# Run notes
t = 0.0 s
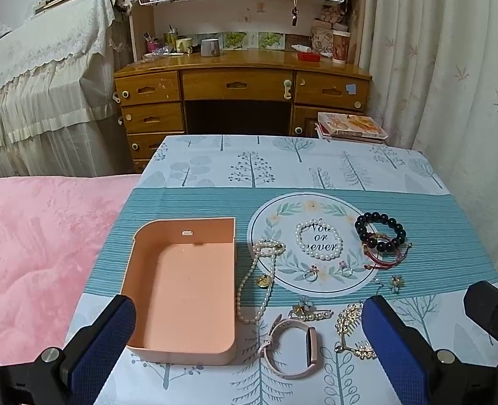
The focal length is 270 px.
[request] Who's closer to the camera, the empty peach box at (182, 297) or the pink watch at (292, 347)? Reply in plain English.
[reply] Between the empty peach box at (182, 297) and the pink watch at (292, 347), the one more in the foreground is the pink watch.
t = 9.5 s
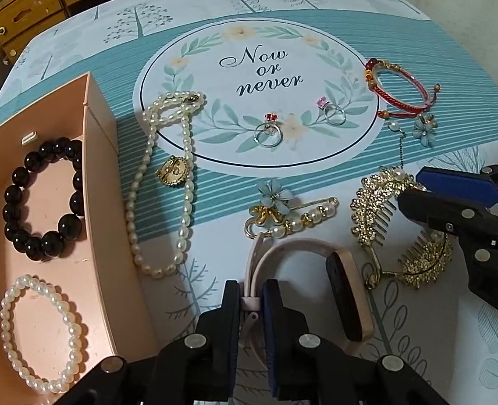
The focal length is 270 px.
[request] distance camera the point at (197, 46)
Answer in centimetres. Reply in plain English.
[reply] The point at (197, 46) lies at roughly 21.9cm from the camera.
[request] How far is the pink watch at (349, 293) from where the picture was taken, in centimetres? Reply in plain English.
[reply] The distance from the camera to the pink watch at (349, 293) comes out to 11.4cm.
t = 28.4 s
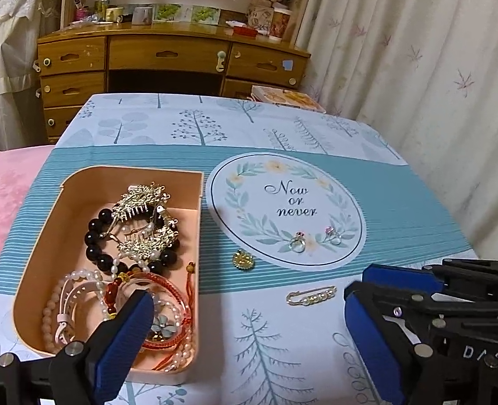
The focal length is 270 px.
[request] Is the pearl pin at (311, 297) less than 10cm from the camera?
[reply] No
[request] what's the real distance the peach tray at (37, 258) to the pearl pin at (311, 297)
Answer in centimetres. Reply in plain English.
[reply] The Euclidean distance from the peach tray at (37, 258) to the pearl pin at (311, 297) measures 23.2cm.
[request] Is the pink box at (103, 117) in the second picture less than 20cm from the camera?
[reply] Yes
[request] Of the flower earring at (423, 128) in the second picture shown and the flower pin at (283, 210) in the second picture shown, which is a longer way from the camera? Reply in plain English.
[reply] Of the flower earring at (423, 128) in the second picture shown and the flower pin at (283, 210) in the second picture shown, the one farther from the camera is the flower earring.
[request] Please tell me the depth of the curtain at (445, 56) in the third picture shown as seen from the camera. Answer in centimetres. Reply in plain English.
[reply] The estimated depth of the curtain at (445, 56) in the third picture shown from the camera is 43.7cm.
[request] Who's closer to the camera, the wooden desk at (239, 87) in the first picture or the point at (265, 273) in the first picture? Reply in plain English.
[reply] Of the wooden desk at (239, 87) in the first picture and the point at (265, 273) in the first picture, the camera is closer to the point at (265, 273) in the first picture.
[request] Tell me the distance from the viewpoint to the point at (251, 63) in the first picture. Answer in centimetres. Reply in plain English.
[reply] The distance from the camera to the point at (251, 63) in the first picture comes out to 105.8cm.
